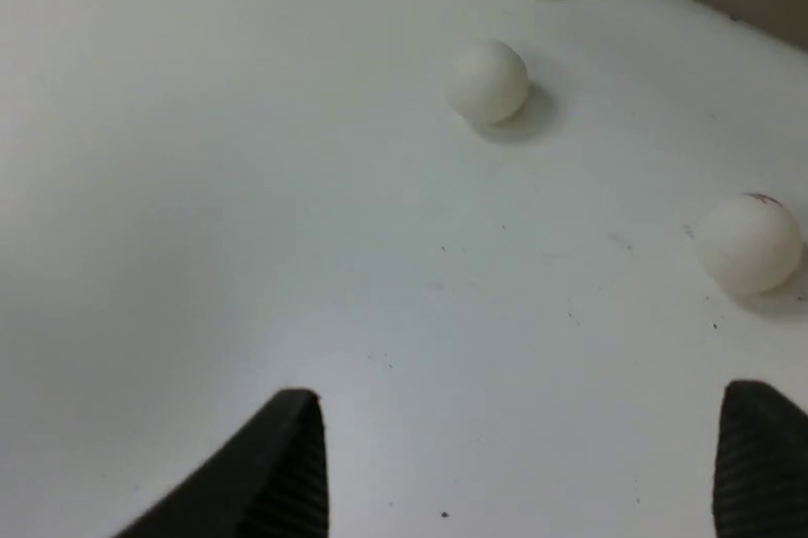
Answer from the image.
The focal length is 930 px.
(1) If the white table tennis ball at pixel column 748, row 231 were pushed to the right in the image, would it end up nearer the photo's centre?
Solution: no
(2) Should a person facing the camera turn left to look at the white table tennis ball?
Solution: yes
